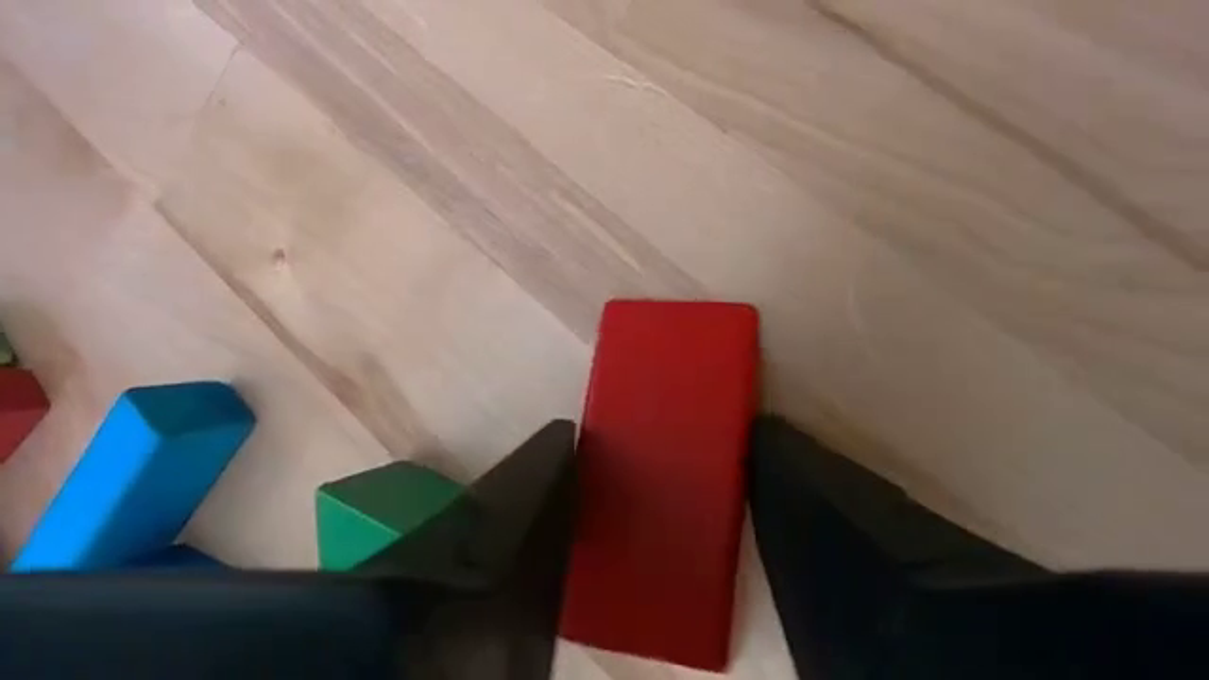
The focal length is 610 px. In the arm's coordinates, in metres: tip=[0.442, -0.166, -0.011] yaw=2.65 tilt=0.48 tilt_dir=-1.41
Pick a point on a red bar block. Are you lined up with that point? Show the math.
Red bar block: at (662, 473)
Going straight down, the gripper lands at: (666, 452)
Error right in the image ≈ 0.004 m
Error up in the image ≈ 0.000 m
Image right, in the arm's axes = (cos(yaw), sin(yaw)) = (cos(2.65), sin(2.65)) = (-0.882, 0.472)
Image up, in the arm's axes = (-sin(yaw), cos(yaw)) = (-0.472, -0.882)
Move = error right × image right + error up × image up = 0.004 × (-0.882, 0.472) + 0.000 × (-0.472, -0.882) = (-0.004, 0.002) m
New position = tip + move = (0.442, -0.166) + (-0.004, 0.002) = (0.438, -0.164) m
Distance to move = √((-0.004)² + 0.002²) = 0.004 m
Lined up (within 0.02 m)? 0.004 < 0.02, so yes
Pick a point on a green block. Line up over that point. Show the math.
Green block: at (388, 514)
Going straight down, the gripper lands at: (666, 452)
Error right in the image ≈ -0.038 m
Error up in the image ≈ -0.008 m
Image right, in the arm's axes = (cos(yaw), sin(yaw)) = (cos(2.65), sin(2.65)) = (-0.882, 0.472)
Image up, in the arm's axes = (-sin(yaw), cos(yaw)) = (-0.472, -0.882)
Move = error right × image right + error up × image up = -0.038 × (-0.882, 0.472) + (-0.008) × (-0.472, -0.882) = (0.037, -0.011) m
New position = tip + move = (0.442, -0.166) + (0.037, -0.011) = (0.479, -0.177) m
Distance to move = √(0.037² + (-0.011)²) = 0.039 m
Lined up already (within 0.02 m)? 0.039 ≥ 0.02, so no
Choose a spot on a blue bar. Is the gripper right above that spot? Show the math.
Blue bar: at (133, 473)
Going straight down, the gripper lands at: (666, 452)
Error right in the image ≈ -0.094 m
Error up in the image ≈ -0.004 m
Image right, in the arm's axes = (cos(yaw), sin(yaw)) = (cos(2.65), sin(2.65)) = (-0.882, 0.472)
Image up, in the arm's axes = (-sin(yaw), cos(yaw)) = (-0.472, -0.882)
Move = error right × image right + error up × image up = -0.094 × (-0.882, 0.472) + (-0.004) × (-0.472, -0.882) = (0.085, -0.041) m
New position = tip + move = (0.442, -0.166) + (0.085, -0.041) = (0.527, -0.207) m
Distance to move = √(0.085² + (-0.041)²) = 0.094 m
Lined up (within 0.02 m)? 0.094 ≥ 0.02, so no
